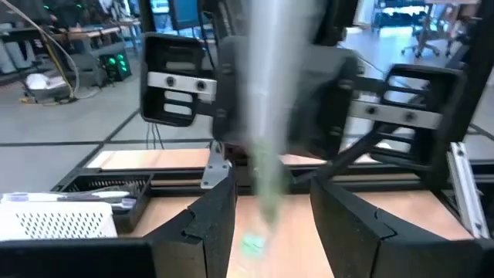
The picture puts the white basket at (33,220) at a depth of 37.5 cm.
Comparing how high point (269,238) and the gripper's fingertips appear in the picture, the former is lower.
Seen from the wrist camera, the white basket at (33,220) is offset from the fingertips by 33.8 cm to the left.
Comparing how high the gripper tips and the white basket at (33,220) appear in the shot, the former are higher.
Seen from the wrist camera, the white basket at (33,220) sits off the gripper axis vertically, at 18.5 cm down.
